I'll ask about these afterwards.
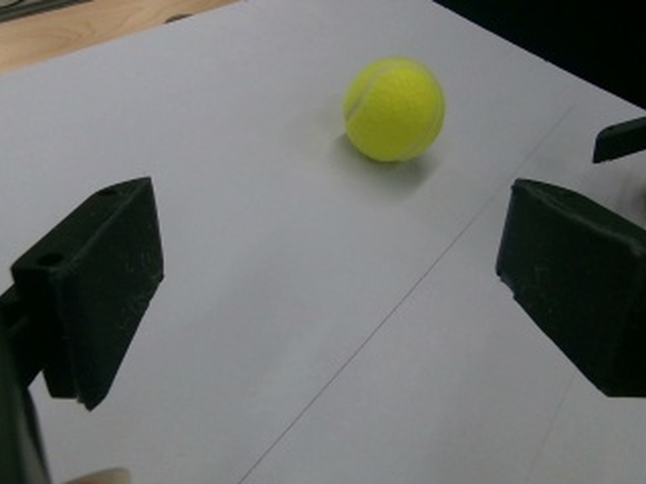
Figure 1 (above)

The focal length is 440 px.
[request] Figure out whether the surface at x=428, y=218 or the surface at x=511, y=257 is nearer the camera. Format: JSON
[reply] {"estimate": "surface at x=511, y=257"}
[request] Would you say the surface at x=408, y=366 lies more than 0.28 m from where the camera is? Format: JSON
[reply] {"estimate": false}
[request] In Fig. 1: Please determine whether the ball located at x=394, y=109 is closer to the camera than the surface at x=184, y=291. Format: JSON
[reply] {"estimate": false}
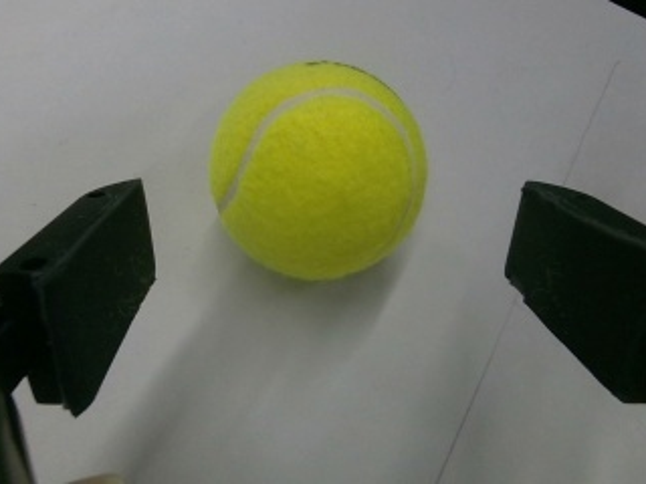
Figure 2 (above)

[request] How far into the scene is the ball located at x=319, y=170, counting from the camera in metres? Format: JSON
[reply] {"estimate_m": 0.109}
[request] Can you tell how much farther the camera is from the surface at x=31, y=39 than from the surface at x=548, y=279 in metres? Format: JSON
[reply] {"estimate_m": 0.094}
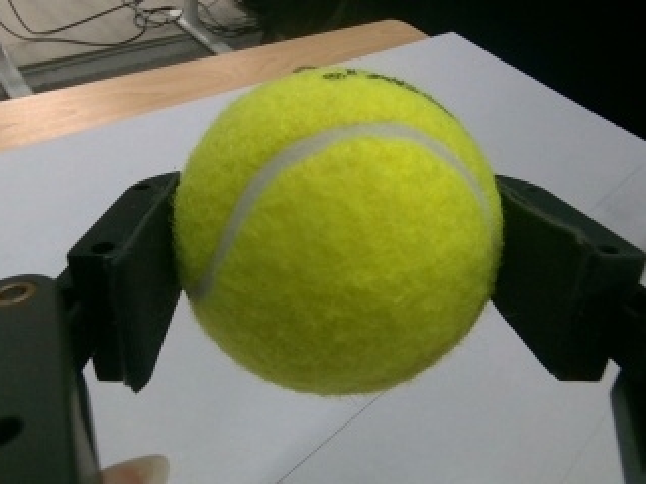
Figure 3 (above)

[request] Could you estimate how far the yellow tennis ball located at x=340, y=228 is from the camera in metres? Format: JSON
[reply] {"estimate_m": 0.060}
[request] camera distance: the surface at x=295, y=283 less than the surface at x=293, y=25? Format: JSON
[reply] {"estimate": true}
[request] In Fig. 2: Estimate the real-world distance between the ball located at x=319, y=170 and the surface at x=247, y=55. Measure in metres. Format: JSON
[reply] {"estimate_m": 0.125}
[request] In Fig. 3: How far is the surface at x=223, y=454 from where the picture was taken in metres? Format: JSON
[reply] {"estimate_m": 0.209}
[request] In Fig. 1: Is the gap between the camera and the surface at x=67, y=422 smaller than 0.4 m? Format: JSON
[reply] {"estimate": true}
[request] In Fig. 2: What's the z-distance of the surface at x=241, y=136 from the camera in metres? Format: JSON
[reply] {"estimate_m": 0.117}
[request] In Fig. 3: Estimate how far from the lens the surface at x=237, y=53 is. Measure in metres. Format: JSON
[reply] {"estimate_m": 0.526}
